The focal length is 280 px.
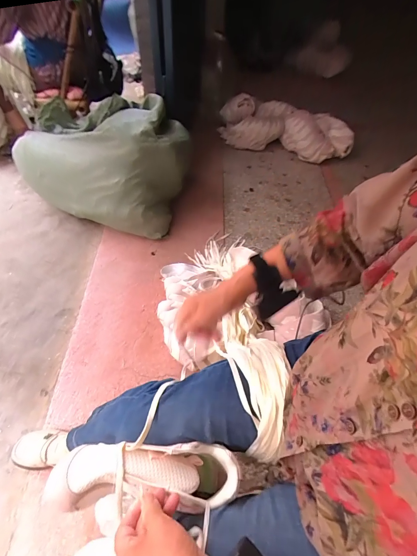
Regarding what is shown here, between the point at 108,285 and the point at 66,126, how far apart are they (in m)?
0.709

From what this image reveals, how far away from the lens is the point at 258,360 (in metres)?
0.448

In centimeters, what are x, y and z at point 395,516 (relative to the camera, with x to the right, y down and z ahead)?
(14.6, 18.5, 22.0)

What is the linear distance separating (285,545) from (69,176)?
3.880ft

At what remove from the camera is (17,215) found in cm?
130.8

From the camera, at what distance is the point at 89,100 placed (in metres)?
1.358

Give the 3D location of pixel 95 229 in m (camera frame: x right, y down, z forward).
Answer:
(-0.487, -0.206, 1.217)

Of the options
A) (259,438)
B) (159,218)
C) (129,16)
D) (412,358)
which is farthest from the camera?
(129,16)

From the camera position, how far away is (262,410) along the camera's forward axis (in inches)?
16.12

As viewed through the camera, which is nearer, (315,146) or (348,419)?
(348,419)

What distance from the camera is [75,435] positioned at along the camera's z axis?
592 mm

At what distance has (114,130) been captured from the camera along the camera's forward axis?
36.87 inches

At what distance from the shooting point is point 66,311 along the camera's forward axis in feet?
3.209

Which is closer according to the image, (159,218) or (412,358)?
(412,358)

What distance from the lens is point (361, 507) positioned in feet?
0.803

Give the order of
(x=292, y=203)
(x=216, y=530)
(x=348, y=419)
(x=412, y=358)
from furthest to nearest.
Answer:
1. (x=292, y=203)
2. (x=216, y=530)
3. (x=348, y=419)
4. (x=412, y=358)

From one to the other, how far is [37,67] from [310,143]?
138.3 centimetres

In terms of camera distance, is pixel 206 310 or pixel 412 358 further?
pixel 206 310

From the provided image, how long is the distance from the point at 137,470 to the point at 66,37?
1.493 metres

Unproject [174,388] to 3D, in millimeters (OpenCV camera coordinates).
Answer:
(-54, 174, 449)

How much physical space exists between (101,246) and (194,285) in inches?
19.41

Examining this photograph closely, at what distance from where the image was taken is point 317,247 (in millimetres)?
373

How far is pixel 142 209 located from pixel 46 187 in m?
0.407
